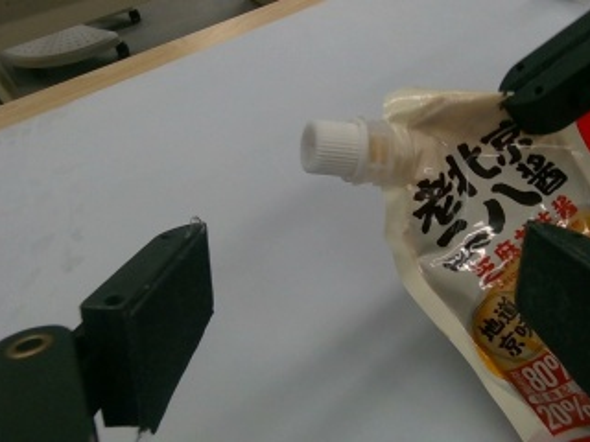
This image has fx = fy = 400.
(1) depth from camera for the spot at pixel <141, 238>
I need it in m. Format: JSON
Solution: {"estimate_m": 0.248}
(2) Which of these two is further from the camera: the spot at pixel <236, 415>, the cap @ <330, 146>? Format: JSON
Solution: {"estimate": "spot at pixel <236, 415>"}
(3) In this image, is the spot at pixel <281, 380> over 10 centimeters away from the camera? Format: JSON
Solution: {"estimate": true}
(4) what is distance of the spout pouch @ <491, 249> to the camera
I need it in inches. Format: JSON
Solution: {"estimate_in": 5.5}
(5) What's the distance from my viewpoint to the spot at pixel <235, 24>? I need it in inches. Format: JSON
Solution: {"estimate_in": 18.5}
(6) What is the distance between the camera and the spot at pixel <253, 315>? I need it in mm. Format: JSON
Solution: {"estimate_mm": 205}
